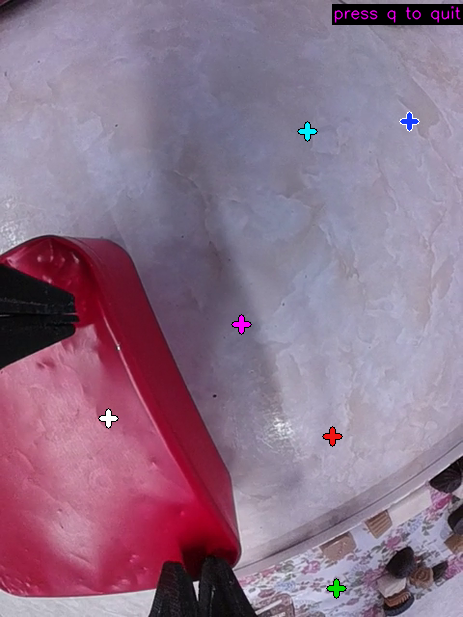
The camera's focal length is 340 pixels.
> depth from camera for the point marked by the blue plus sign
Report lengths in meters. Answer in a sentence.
Relative to the camera, the point marked by the blue plus sign sits at a depth of 0.17 meters.
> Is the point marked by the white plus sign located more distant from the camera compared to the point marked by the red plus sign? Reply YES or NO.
NO.
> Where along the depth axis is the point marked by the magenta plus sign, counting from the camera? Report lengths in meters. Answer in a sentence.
In this image, the depth of the point marked by the magenta plus sign is roughly 0.18 meters.
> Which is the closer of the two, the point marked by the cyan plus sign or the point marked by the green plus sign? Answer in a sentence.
Depth-wise, of the point marked by the cyan plus sign and the point marked by the green plus sign, the nearer is the point marked by the cyan plus sign.
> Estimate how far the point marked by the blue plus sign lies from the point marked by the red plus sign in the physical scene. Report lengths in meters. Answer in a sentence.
The 3D distance between the point marked by the red plus sign and the point marked by the blue plus sign comes to 0.21 meters.
